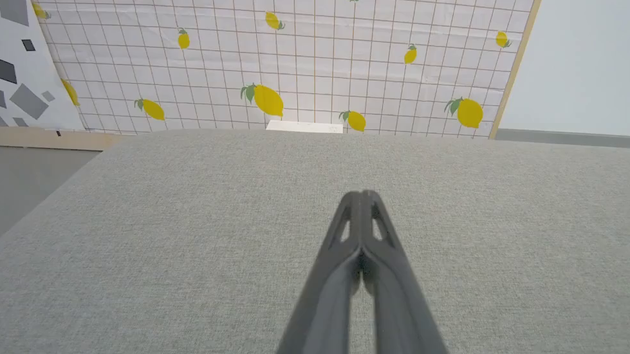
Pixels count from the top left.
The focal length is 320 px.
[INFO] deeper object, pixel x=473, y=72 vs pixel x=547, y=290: pixel x=473, y=72
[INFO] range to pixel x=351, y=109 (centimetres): 86
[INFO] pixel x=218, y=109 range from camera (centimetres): 90
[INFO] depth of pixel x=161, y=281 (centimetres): 22
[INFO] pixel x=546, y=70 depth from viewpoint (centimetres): 91
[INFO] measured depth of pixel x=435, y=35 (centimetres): 74
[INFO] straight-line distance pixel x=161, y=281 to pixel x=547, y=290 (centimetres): 27
